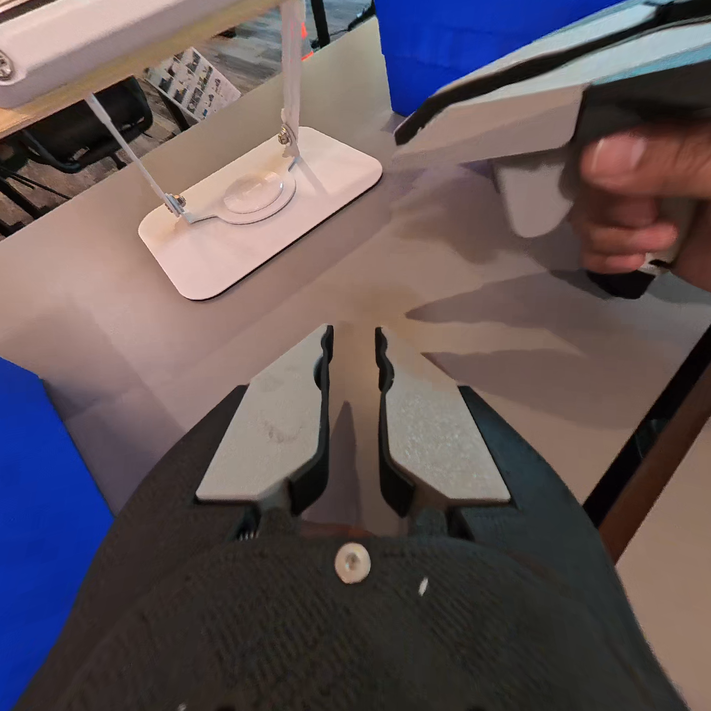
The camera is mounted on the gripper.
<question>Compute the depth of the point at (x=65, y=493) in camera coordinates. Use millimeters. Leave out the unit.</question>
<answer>161</answer>
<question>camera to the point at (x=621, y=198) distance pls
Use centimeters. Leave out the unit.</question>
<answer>13.0</answer>
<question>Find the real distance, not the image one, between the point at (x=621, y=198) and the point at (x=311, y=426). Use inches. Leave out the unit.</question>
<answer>6.4</answer>
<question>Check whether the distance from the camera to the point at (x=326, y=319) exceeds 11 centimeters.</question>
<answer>Yes.</answer>
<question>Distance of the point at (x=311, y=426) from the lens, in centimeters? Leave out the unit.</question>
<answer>8.0</answer>
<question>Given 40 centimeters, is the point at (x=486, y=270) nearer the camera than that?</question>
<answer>Yes.</answer>
